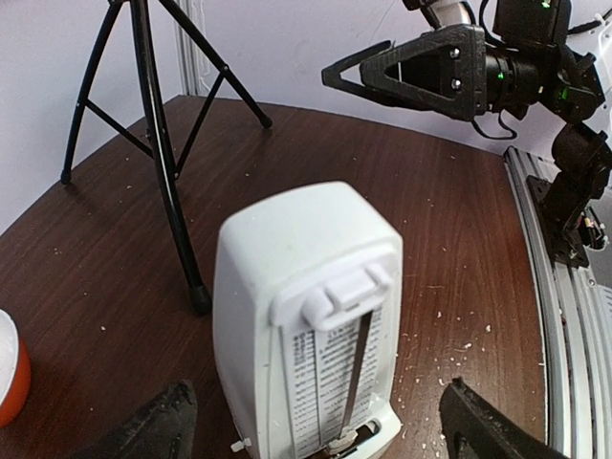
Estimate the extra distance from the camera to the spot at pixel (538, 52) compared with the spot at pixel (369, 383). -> 0.094 meters.
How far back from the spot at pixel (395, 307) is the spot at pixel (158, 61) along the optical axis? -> 0.468 meters.
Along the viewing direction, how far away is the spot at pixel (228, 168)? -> 0.432 meters.
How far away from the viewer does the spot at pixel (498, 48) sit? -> 0.218 meters.
